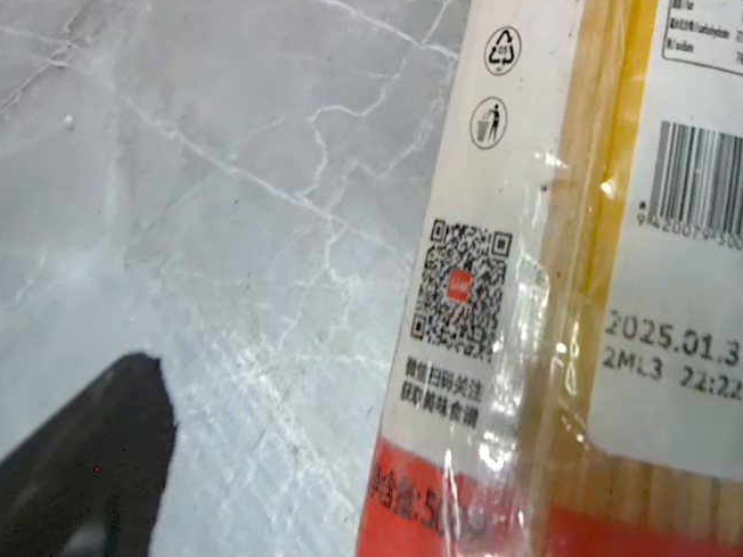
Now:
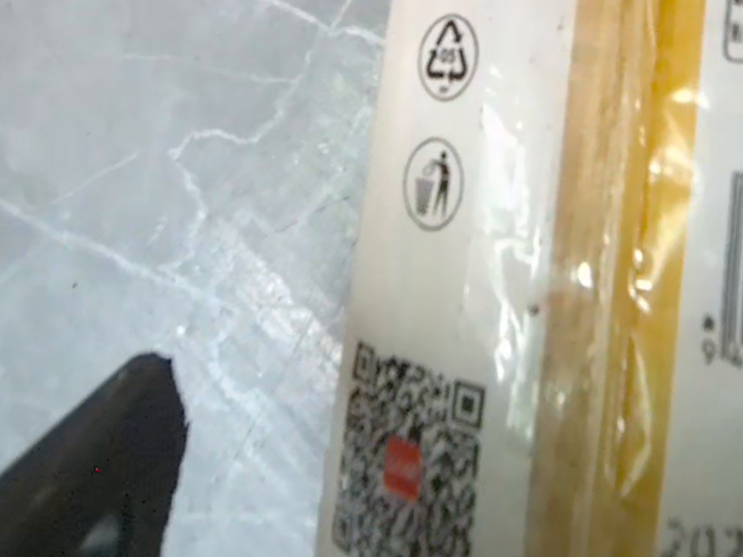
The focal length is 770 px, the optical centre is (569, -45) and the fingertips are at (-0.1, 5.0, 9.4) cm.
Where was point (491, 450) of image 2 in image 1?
[514, 268]
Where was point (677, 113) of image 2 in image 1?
[633, 87]
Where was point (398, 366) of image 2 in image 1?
[459, 228]
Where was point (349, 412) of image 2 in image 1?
[425, 262]
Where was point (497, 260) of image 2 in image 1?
[524, 162]
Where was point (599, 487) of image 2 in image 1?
[573, 291]
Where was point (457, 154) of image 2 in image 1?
[504, 106]
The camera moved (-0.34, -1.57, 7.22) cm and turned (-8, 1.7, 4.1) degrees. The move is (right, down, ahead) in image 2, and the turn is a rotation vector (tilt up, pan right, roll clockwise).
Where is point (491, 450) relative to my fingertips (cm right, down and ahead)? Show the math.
Same point in image 1: (514, 268)
Lens distortion: small
Without the rotation = (514, 268) rotated by (8, -1.7, -4.1) degrees = (512, 153)
Shift in y = 153 - 450 = -297 px
Pixels from centre = 153 - (-45) = 198 px
Depth = (focal length * move down - pixels from centre * move ahead) / shift = (770 * (-1.57) - 198 * 7.22) / (-297) = (-1208.9 - 1429.56) / (-297) = -2638.46 / (-297) = 8.9 cm
Right of the camera ~ -0.9 cm
Down from the camera ~ 5.4 cm
Offset = (right, down, depth) - fingertips = (-0.9, 5.4, 8.9) - (-0.1, 5.0, 9.4) = (-0.8, 0.4, -0.5) cm
Is that point where the fingertips would close? yes
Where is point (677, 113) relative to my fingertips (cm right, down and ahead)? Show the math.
Same point in image 1: (633, 87)
Lens distortion: small
Without the rotation = (633, 87) rotated by (8, -1.7, -4.1) degrees = (615, -26)
Shift in y = -26 - 113 = -139 px
Pixels from centre = -26 - (-45) = 19 px
Depth = (focal length * move down - pixels from centre * move ahead) / shift = (770 * (-1.57) - 19 * 7.22) / (-139) = (-1208.9 - 137.18) / (-139) = -1346.08 / (-139) = 9.7 cm
Right of the camera = (x - centre x) * depth / focal length = (677 - 569) * 9.7 / 770 = 1.4 cm
Down from the camera = (y - centre y) * depth / focal length = (113 - (-45)) * 9.7 / 770 = 2.0 cm
Offset = (right, down, depth) - fingertips = (1.4, 2.0, 9.7) - (-0.1, 5.0, 9.4) = (1.5, -3.0, 0.3) cm
Is that point where the fingertips would close? no
